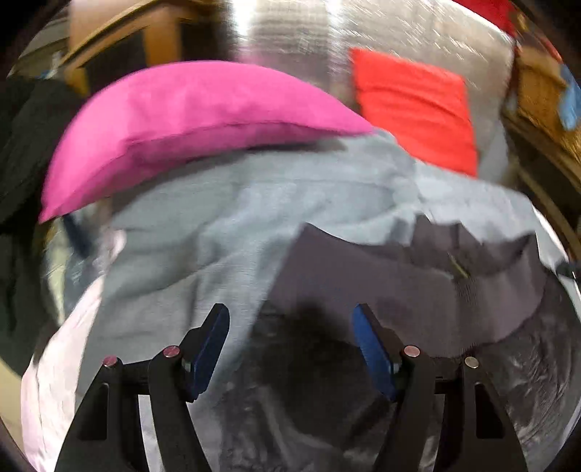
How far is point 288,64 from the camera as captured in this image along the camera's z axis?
49.8 cm

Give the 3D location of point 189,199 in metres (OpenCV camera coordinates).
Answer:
(-0.131, -0.064, 0.265)

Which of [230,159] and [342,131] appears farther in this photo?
[230,159]

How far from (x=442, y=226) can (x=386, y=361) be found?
251 mm

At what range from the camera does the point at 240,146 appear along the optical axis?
0.735 feet

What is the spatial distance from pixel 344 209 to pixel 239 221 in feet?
0.444

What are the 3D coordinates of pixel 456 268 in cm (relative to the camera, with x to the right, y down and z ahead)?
(19.9, 2.4, 21.0)

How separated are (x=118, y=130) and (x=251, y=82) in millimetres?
139

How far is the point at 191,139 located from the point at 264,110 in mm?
76

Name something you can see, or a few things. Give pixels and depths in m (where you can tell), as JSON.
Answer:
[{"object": "red cushion", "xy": [414, 108], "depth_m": 0.429}, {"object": "pink pillow", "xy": [181, 120], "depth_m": 0.158}, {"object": "light grey-blue cloth", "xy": [217, 217], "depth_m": 0.273}, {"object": "dark grey garment", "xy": [399, 275]}, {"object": "white cloth", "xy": [54, 363]}]

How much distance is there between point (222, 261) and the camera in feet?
0.823

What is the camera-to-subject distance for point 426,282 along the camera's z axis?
190 mm

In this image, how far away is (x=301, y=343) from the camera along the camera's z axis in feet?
0.517

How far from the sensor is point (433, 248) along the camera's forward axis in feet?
0.730

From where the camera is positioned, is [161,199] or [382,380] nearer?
[382,380]

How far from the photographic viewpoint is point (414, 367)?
61 millimetres

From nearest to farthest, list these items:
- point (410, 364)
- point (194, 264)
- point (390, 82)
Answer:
point (410, 364), point (194, 264), point (390, 82)

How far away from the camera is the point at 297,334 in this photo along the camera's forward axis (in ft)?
0.534
